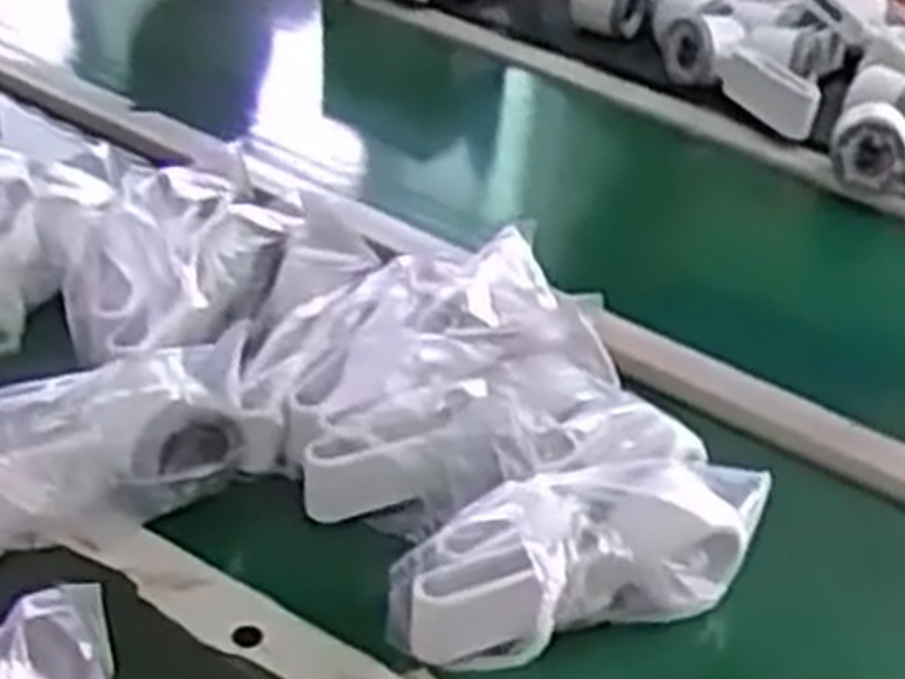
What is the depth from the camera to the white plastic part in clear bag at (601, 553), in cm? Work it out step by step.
Opposite edges: (388, 608), (767, 502)
Real size across the line of sight ≈ 18.2 cm
Apparent size = sqrt((767 - 388)^2 + (608 - 502)^2) = 394 px
Focal length ≈ 1500 px
Depth = focal length * real size / apparent size = 1500 * 18.2 / 394 = 69.3 cm
